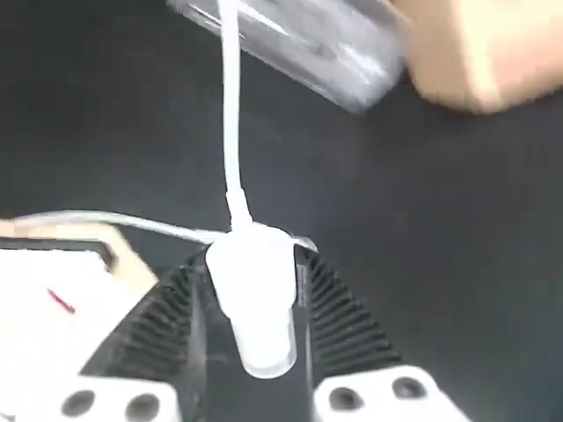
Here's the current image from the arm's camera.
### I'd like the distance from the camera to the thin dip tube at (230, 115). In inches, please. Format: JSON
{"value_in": 7.6}

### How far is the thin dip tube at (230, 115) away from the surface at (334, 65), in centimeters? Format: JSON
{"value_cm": 5.5}

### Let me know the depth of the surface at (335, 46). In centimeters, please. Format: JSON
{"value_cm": 18.7}

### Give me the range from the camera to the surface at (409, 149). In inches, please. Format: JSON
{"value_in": 8.3}

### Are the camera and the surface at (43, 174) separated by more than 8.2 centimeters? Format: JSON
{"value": true}

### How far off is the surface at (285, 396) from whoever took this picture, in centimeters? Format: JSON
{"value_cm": 25.4}

